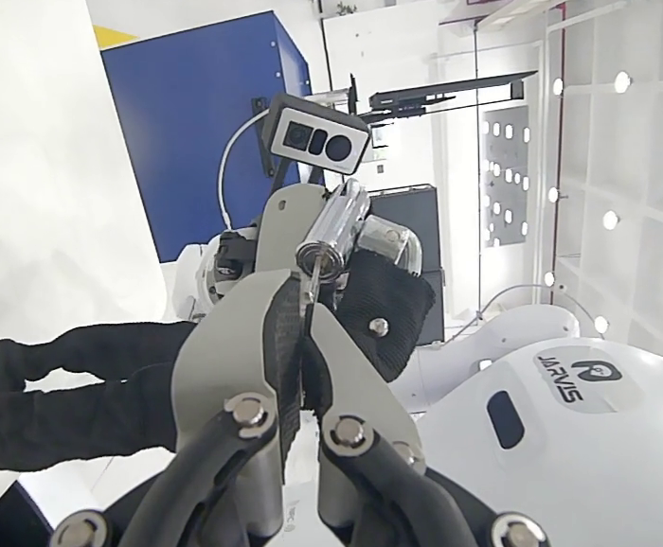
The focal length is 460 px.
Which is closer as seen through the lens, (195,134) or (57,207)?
(57,207)

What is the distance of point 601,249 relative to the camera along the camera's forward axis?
618.7 centimetres

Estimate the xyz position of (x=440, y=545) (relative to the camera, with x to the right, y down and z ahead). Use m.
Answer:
(0.017, 0.042, 0.066)

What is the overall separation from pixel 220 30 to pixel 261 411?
0.863m

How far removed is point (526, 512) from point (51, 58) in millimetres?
635

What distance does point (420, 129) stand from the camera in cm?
641.6

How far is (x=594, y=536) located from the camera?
0.269 metres

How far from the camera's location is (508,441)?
13.71 inches

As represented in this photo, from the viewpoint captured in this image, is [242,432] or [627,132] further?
[627,132]

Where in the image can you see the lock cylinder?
[331,237]

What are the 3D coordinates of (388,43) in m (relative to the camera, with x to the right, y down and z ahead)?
(0.842, -3.405, 6.979)

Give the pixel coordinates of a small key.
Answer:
[313,279]

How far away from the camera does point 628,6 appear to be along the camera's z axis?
5.552m

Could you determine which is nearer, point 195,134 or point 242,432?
point 242,432

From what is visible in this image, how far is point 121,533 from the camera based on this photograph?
2.78 inches

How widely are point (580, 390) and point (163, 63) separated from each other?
0.823 m

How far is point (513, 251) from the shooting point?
7115mm

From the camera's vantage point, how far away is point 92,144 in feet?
1.824

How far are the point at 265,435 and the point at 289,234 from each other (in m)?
0.141
